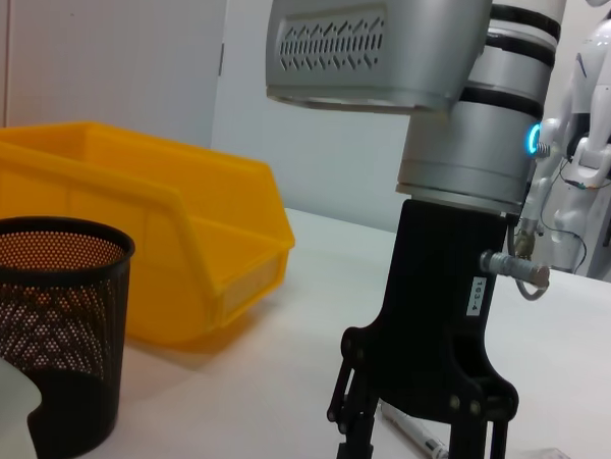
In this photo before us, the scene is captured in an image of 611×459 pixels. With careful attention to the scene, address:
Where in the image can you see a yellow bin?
[135, 235]

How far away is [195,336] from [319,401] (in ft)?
0.309

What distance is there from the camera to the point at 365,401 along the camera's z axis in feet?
0.909

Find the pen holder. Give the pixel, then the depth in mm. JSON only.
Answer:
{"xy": [50, 338], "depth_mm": 300}

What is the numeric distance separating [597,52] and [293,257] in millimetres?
1496

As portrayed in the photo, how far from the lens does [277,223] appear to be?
0.518 meters

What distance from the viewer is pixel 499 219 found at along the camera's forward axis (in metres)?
0.240

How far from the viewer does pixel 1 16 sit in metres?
0.485

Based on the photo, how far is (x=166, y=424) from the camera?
36.1cm

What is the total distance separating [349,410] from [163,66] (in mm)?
562

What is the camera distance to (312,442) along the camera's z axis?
367mm

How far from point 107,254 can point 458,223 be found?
206 mm

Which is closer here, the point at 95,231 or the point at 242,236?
the point at 95,231

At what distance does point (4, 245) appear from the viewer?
34.0cm

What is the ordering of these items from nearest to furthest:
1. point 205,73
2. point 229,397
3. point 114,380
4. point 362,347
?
point 362,347, point 114,380, point 229,397, point 205,73

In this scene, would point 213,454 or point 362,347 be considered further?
point 213,454

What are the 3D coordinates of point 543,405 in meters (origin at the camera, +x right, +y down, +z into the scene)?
(0.171, 0.127, 0.453)

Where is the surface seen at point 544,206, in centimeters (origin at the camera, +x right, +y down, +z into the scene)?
(83.9, -8.1, 220.2)

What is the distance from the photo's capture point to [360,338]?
268mm
